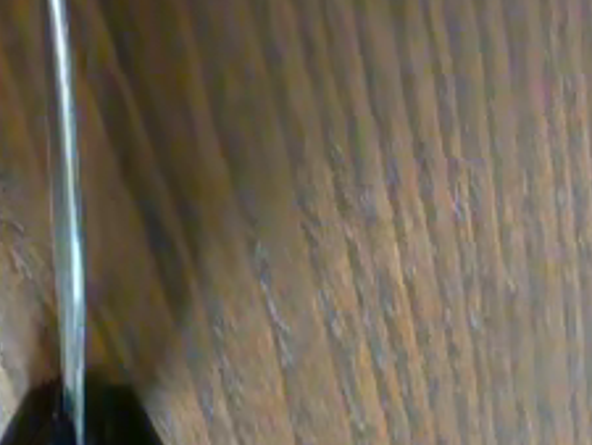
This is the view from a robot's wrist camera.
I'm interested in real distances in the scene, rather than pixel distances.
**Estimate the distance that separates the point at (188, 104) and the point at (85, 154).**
12 millimetres

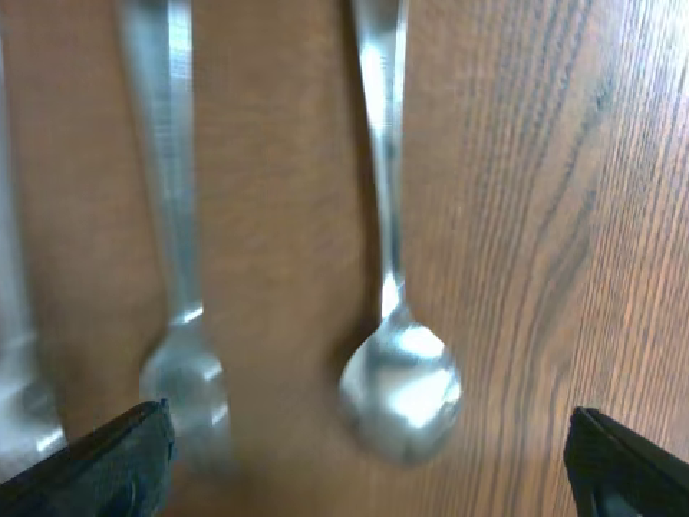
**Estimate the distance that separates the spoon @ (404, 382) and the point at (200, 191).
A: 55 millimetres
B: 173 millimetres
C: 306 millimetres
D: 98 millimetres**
D

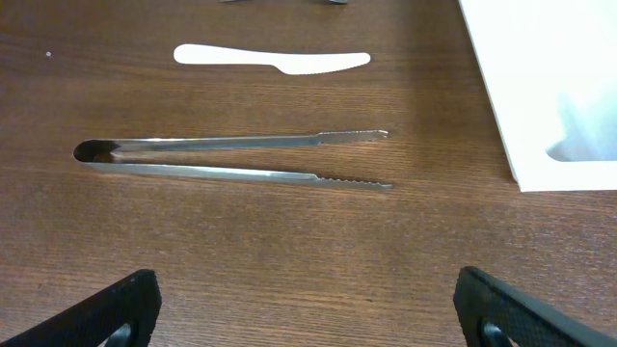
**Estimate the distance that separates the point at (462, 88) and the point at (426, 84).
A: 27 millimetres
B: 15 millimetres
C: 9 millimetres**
A

